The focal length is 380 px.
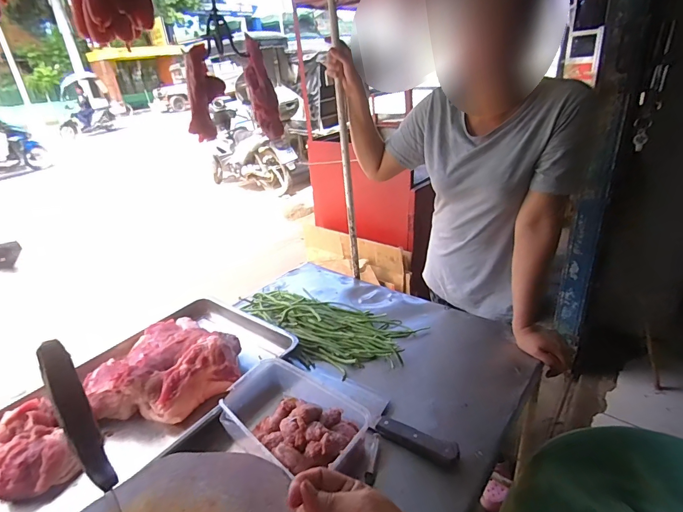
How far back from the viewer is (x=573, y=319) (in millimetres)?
1517

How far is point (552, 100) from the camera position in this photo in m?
0.69

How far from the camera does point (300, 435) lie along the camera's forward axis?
1.918ft

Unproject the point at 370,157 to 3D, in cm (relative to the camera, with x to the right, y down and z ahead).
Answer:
(7.6, -26.3, 101.3)

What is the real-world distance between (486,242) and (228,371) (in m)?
0.65

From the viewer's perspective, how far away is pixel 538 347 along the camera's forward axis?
2.586ft

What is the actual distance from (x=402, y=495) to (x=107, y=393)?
22.09 inches

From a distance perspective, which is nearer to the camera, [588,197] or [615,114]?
[615,114]

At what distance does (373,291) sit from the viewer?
43.40 inches

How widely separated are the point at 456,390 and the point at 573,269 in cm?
98.3

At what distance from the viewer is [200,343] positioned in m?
0.77

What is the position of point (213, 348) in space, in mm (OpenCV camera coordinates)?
(-256, 185, 758)

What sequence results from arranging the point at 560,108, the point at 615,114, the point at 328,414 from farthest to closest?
the point at 615,114
the point at 560,108
the point at 328,414

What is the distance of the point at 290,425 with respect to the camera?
595mm

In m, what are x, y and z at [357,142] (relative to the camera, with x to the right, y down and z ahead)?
(0.043, -0.302, 1.012)

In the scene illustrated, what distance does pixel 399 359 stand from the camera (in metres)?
0.80

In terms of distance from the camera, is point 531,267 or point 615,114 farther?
point 615,114

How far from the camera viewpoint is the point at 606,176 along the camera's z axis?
1.25m

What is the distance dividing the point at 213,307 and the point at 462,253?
0.67 meters

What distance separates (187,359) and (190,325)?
0.17 meters

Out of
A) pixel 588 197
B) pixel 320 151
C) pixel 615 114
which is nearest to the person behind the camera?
pixel 615 114

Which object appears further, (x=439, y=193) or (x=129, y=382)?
(x=439, y=193)

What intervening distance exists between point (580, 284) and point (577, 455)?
896 mm
